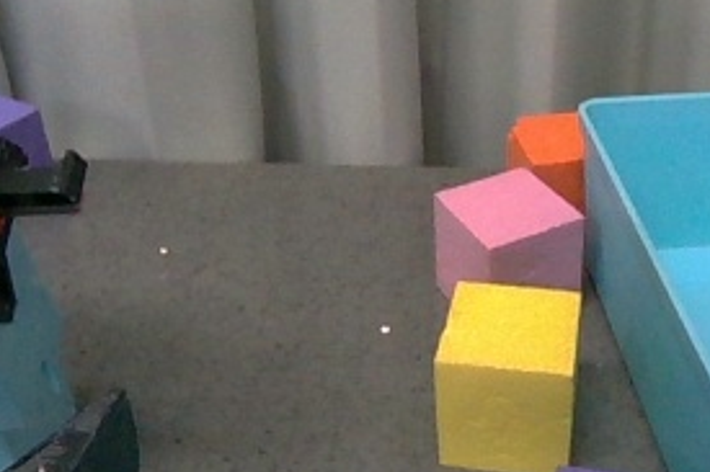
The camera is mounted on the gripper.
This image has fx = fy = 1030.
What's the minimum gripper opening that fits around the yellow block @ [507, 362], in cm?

5.8

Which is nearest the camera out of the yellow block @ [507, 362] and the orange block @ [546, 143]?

yellow block

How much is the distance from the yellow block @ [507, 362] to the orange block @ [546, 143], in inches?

8.7

